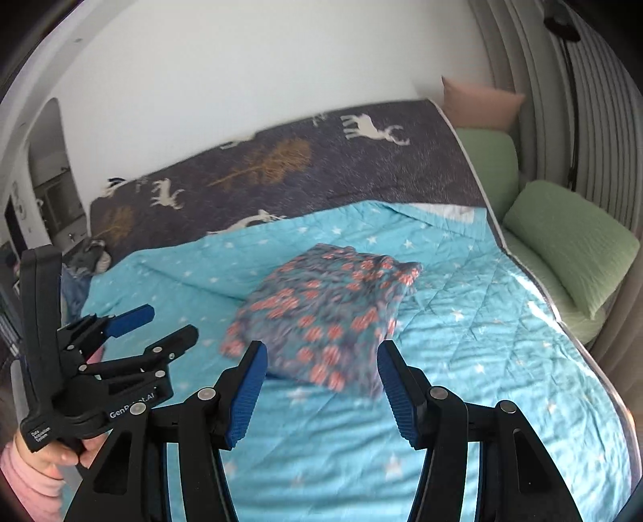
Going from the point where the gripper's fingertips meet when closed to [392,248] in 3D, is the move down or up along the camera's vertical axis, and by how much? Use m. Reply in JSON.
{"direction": "up", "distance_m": 0.127}

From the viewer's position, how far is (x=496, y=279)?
0.488 meters

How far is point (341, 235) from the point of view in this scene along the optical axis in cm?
69.1

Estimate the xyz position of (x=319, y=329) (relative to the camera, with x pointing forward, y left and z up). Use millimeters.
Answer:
(273, 4, -52)

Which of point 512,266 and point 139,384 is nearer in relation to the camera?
point 139,384

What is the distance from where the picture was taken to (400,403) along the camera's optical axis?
0.271 feet

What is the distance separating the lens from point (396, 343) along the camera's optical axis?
36.6cm

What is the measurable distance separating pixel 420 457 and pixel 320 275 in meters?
0.277

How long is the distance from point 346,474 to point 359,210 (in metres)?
0.663

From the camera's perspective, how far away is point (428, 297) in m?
0.457

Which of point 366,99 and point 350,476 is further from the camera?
point 366,99

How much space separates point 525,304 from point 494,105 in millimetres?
846

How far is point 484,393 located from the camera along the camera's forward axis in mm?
270

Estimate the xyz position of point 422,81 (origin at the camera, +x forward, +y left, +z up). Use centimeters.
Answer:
(80.0, -45.9, 93.4)

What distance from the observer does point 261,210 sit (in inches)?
31.55

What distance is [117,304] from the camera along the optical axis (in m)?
0.735

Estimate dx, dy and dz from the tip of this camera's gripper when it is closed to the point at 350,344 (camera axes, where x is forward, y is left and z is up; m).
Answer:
(0.120, -0.027, -0.027)

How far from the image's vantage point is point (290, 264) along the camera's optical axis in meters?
0.405

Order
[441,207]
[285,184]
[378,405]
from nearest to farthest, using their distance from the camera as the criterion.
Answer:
[378,405] → [441,207] → [285,184]

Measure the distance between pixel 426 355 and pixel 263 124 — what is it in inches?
43.80

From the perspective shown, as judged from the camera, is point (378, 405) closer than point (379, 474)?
No

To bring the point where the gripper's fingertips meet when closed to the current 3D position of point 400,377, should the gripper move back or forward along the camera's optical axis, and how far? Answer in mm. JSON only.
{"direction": "back", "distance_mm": 42}

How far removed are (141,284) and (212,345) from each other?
0.603 meters

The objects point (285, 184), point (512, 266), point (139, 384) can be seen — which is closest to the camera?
point (139, 384)

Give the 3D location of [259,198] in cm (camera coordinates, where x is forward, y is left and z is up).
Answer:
(83.2, 22.9, 29.9)

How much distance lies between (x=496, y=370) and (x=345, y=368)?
0.258 metres

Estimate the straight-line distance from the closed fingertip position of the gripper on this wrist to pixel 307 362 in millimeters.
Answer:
133
